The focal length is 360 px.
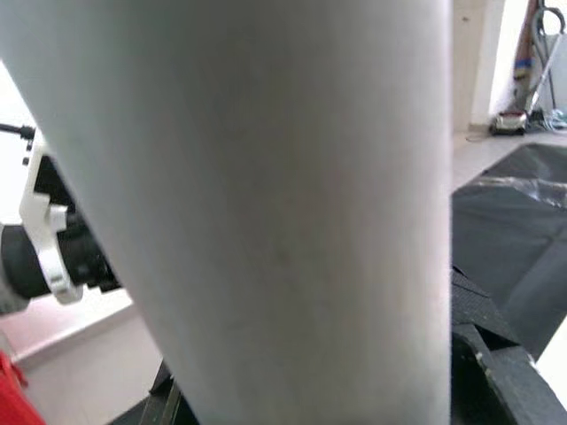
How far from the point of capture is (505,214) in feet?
1.559

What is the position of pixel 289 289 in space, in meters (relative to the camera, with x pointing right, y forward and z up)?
(0.001, 0.051, -0.011)

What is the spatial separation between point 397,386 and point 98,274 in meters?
0.197

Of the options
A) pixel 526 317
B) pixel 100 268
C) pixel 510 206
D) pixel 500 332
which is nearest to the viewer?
pixel 500 332

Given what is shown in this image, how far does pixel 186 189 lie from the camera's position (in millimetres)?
46

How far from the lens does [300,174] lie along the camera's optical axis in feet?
0.151

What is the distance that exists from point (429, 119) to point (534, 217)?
1.679ft

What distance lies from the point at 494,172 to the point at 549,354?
0.401 metres

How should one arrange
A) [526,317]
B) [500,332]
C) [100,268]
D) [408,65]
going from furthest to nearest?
1. [526,317]
2. [100,268]
3. [500,332]
4. [408,65]

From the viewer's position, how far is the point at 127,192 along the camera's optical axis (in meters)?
0.049

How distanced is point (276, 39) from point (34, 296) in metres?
0.238

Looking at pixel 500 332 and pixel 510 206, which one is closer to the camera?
pixel 500 332

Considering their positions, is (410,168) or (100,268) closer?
(410,168)

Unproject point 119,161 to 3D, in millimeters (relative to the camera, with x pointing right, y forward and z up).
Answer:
(-21, 47, 6)

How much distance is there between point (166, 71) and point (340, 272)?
0.112 feet

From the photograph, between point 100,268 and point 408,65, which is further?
point 100,268

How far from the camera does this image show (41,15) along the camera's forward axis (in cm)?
4.1

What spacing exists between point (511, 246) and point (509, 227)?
4.7cm

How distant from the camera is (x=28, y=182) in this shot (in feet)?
0.610

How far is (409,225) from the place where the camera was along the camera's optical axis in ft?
0.172

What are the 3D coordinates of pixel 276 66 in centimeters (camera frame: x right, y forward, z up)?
(-0.1, 4.2, 1.6)

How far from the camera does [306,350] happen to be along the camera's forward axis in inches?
2.16

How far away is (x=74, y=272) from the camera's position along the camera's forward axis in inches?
8.21
